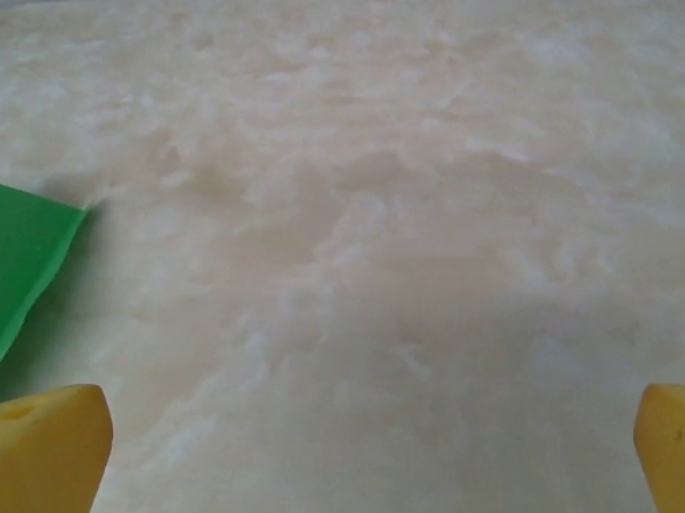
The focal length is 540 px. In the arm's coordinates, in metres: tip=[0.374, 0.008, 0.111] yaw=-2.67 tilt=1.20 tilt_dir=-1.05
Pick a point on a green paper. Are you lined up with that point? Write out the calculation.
Green paper: pixel (4, 238)
Where the gripper would land if lowered straight down: below the picture
Offset right in the picture: about -0.175 m
Offset up in the picture: about 0.116 m
Picture right, in the arm's axes = (cos(yaw), sin(yaw)) = (cos(-2.67), sin(-2.67)) = (-0.891, -0.454)
Picture up, in the arm's axes = (-sin(yaw), cos(yaw)) = (0.454, -0.891)
Move = offset right * picture right + offset up * picture up = -0.175 * (-0.891, -0.454) + 0.116 * (0.454, -0.891) = (0.209, -0.024) m
Target = tip + move = (0.374, 0.008) + (0.209, -0.024) = (0.583, -0.016) m
Length of the move = sqrt(0.209^2 + (-0.024)^2) = 0.210 m
Lined up (within 0.02 m)? 0.210 >= 0.02, so no
